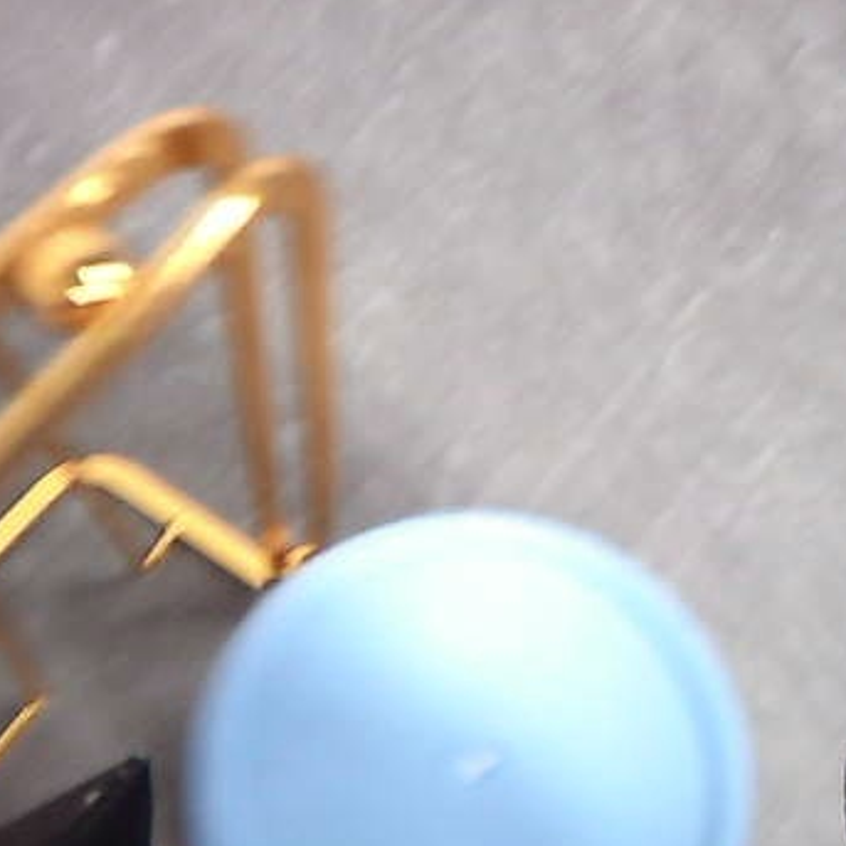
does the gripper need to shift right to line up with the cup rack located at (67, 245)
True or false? False.
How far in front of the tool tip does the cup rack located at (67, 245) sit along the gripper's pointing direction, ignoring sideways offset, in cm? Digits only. 5.9
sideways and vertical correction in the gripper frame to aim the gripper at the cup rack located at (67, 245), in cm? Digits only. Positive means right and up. (-6.5, 5.7)
